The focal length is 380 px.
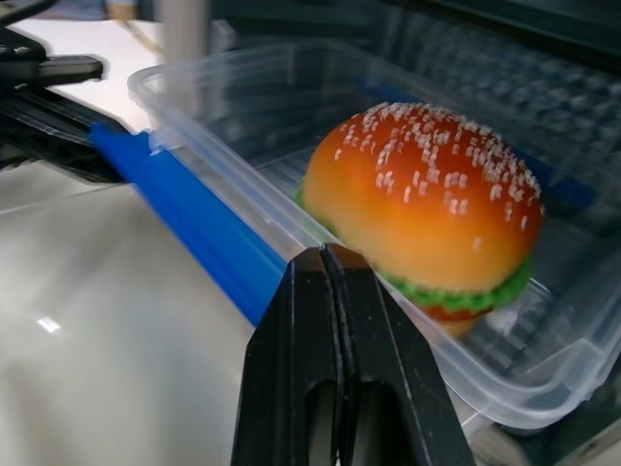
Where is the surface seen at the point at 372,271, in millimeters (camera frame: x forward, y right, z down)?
(79, 14, 8)

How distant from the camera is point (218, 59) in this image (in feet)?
0.713

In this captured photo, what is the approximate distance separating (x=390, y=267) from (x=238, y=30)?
16.5 cm

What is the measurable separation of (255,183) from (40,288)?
15.8 cm

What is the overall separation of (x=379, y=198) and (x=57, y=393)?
0.565ft

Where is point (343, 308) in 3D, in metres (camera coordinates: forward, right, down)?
(0.067, 0.007, 0.013)

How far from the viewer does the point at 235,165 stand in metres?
0.139

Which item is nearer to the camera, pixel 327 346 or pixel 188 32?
pixel 327 346

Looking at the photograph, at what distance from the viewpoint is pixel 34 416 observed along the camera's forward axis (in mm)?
167

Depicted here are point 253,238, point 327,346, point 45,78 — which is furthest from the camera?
point 45,78

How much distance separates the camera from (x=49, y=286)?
8.39 inches

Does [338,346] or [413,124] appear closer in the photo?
[338,346]

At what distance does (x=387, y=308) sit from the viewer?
0.225 ft

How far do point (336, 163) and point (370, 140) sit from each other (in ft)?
0.052

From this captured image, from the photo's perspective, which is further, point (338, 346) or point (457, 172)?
point (457, 172)

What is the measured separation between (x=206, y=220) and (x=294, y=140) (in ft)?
0.574

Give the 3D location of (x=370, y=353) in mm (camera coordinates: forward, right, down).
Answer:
(60, 10, 19)

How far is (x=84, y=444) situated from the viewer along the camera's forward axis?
16.3 centimetres

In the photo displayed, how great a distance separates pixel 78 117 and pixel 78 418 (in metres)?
0.134

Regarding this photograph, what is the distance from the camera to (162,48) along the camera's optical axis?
206 mm

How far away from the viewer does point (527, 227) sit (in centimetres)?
14.0

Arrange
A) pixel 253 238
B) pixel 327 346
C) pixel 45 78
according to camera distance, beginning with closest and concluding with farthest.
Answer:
pixel 327 346 → pixel 253 238 → pixel 45 78

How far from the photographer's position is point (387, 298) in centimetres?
7.1
